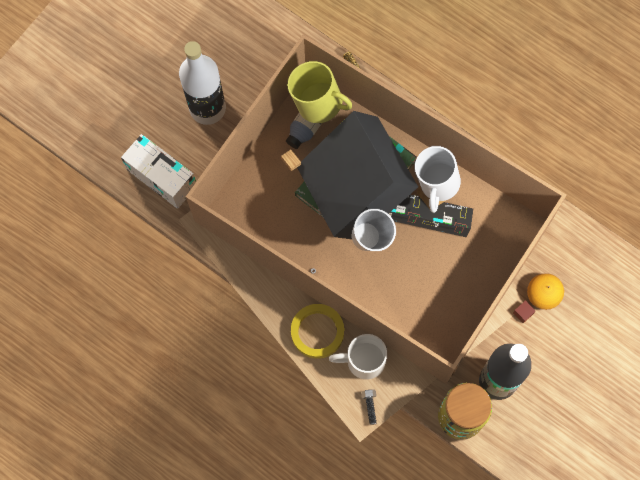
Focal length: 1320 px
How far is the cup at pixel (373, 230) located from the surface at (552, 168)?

The distance is about 4.2 ft.

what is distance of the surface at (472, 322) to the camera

8.5 ft, roughly.

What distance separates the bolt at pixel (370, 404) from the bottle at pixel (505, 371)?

I get 1.0 ft.

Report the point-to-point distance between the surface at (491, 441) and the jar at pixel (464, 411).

The distance is about 0.6 ft.

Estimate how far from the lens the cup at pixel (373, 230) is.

I'd estimate 8.3 ft.

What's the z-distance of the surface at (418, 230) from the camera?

8.7 ft from the camera.

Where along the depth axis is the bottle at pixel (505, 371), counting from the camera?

Roughly 7.8 ft.

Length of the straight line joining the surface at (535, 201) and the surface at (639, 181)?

I'd say 3.7 ft.

